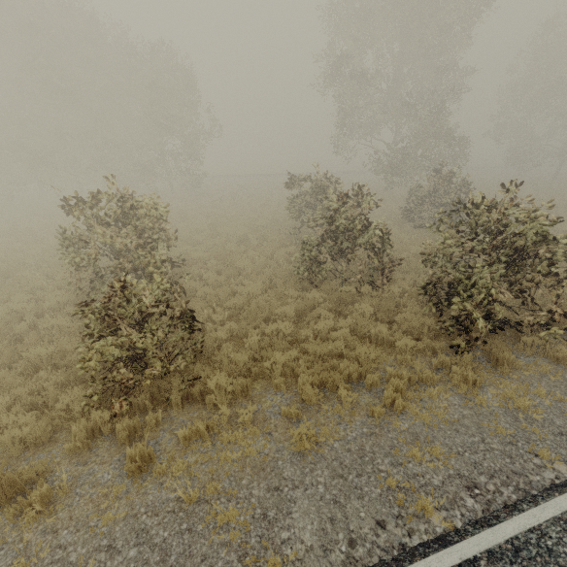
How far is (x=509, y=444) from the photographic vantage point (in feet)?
16.7

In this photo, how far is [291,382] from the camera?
676 centimetres

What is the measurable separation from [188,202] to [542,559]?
28779mm

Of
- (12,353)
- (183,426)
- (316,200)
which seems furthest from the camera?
(316,200)

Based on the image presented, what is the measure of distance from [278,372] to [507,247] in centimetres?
606

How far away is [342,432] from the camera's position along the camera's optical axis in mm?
5400

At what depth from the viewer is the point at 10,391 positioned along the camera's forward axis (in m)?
6.24

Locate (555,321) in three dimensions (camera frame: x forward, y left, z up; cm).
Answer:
(765, -686, -97)

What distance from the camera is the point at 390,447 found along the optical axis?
5.10 m

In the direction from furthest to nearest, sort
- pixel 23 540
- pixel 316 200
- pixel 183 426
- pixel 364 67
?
1. pixel 364 67
2. pixel 316 200
3. pixel 183 426
4. pixel 23 540

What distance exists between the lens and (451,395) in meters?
6.13

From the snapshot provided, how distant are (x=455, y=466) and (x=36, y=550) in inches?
233

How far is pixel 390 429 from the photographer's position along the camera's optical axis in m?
5.42

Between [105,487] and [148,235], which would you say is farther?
[148,235]

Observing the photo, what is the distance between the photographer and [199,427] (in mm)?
5287

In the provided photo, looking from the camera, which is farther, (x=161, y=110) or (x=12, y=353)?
(x=161, y=110)

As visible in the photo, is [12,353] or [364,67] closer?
[12,353]

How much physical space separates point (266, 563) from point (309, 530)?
2.13 ft

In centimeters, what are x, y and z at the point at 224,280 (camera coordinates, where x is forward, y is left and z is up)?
(1174, 220, 11)

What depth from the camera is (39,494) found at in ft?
14.3

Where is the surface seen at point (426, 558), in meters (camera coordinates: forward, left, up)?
(3.56, -1.71, -3.29)
